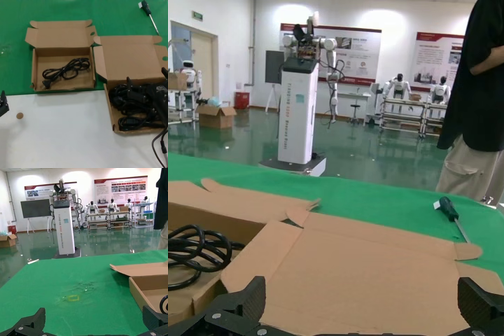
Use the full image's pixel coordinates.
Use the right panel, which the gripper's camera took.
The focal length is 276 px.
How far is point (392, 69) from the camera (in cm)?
608.3
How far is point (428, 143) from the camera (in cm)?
533.6
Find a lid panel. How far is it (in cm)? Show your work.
Location: (360, 269)
Opposite edges: (222, 274), (497, 274)
Apparent span = 497 - 222 = 275 px
Physical span ~ 34.7 cm
Distance = focal length * physical span / apparent span = 276 * 34.7 / 275 = 34.8 cm
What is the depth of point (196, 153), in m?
3.420
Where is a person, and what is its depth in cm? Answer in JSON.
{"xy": [490, 98], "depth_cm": 118.3}
